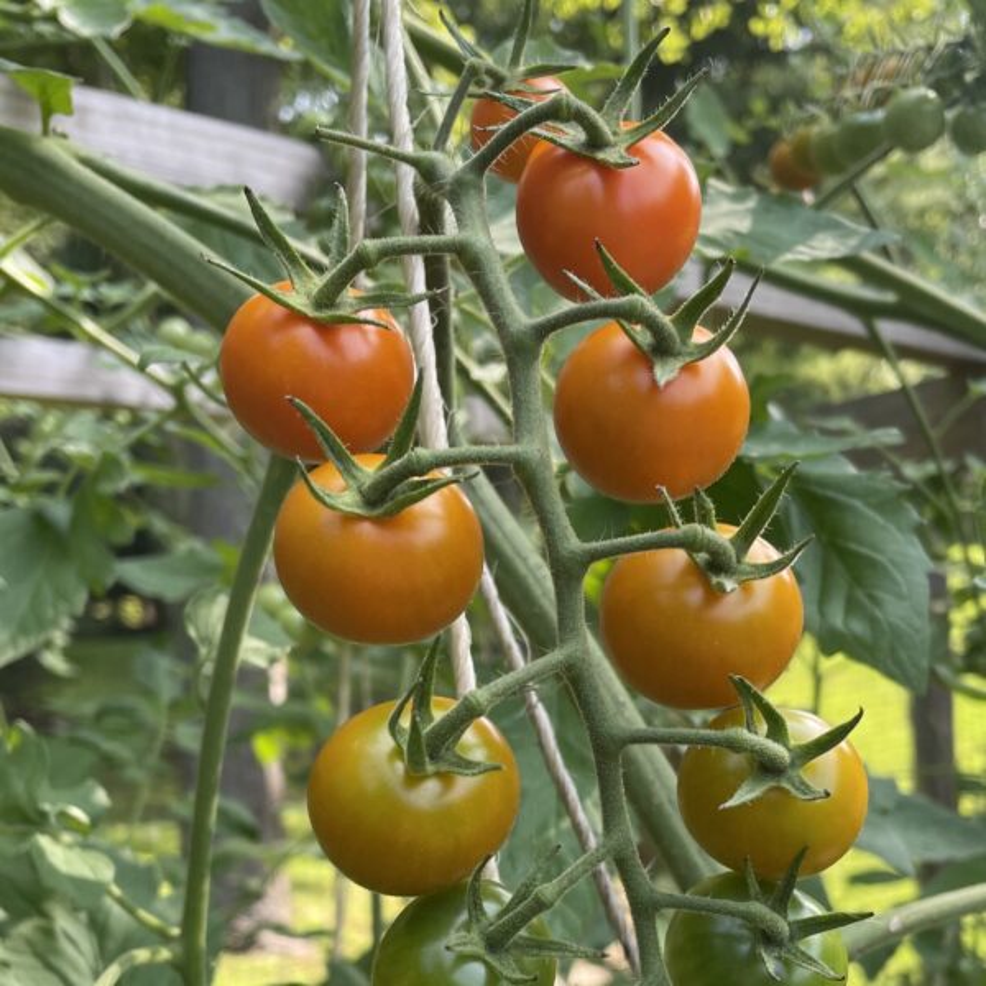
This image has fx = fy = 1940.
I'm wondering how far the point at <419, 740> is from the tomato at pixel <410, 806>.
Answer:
0.5 inches.
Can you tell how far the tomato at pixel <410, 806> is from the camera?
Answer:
12.1 inches.
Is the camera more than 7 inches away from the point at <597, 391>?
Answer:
Yes.
